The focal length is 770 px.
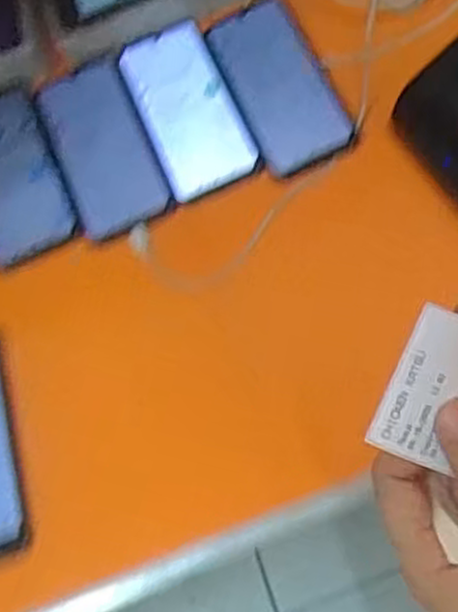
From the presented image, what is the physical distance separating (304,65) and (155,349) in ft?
0.885

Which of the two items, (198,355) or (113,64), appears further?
(113,64)

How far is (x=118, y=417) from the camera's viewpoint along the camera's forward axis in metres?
0.623

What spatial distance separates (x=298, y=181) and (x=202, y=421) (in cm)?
20.5

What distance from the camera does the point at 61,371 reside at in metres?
0.636

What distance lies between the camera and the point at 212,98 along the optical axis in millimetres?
656

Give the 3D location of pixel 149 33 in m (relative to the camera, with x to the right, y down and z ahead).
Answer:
(-0.073, -0.247, 0.683)

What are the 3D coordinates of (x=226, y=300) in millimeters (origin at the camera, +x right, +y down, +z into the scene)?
(-2, -6, 625)

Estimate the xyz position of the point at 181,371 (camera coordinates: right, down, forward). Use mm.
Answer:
(-37, 50, 622)

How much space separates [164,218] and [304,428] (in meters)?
0.202

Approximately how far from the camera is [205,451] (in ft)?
2.003

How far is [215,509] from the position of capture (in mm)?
608

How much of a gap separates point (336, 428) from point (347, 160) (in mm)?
215

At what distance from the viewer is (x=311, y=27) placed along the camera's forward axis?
64.8 centimetres

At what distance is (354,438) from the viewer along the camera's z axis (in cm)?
61.8

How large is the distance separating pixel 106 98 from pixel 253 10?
153 millimetres

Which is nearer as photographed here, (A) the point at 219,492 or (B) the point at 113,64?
(A) the point at 219,492

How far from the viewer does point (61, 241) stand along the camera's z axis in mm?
657

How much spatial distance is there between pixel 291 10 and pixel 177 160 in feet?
0.555

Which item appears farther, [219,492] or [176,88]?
[176,88]

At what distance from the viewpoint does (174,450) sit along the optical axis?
24.14 inches
